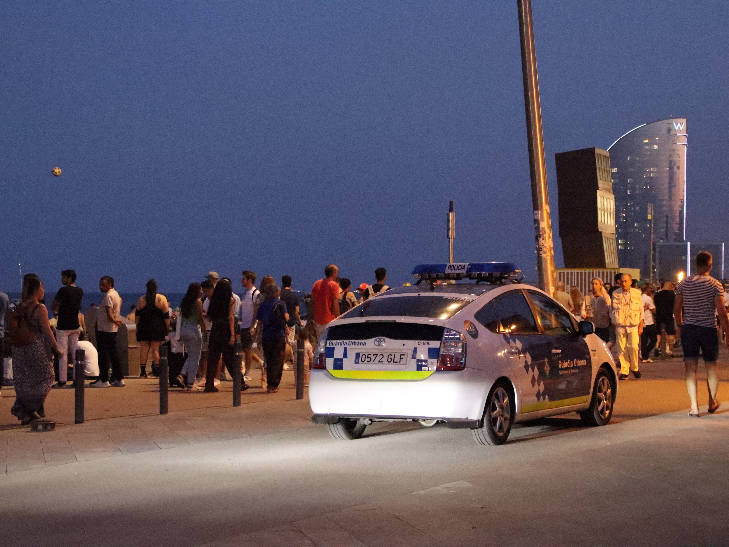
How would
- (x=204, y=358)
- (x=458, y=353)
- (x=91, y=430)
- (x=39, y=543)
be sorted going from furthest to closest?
(x=204, y=358)
(x=91, y=430)
(x=458, y=353)
(x=39, y=543)

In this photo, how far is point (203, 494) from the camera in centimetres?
737

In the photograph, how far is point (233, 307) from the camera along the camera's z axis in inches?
605

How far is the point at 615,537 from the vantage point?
593 cm

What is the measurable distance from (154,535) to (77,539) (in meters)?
0.47

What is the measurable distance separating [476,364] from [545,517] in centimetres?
280

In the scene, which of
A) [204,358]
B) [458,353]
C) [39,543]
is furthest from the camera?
[204,358]

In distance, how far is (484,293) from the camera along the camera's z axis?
390 inches

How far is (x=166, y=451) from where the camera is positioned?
9.48 metres

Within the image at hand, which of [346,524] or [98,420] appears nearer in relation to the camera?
[346,524]

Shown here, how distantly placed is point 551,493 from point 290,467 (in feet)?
7.90

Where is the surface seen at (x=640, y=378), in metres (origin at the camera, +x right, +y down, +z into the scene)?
(4.95, 1.88, 17.62)

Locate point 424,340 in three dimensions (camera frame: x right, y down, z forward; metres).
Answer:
(0.56, 0.62, 9.14)

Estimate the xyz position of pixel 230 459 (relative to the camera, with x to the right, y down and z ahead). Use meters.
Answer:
(-1.23, 1.71, 8.99)

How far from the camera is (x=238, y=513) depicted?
671 centimetres

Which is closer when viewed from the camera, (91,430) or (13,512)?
(13,512)

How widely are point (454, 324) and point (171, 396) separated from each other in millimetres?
6747

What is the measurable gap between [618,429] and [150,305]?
886 cm

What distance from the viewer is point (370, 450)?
9580 mm

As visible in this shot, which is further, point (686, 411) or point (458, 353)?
point (686, 411)

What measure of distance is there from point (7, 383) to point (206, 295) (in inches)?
152

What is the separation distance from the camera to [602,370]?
37.6 feet

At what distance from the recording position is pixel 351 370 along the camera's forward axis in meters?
9.43
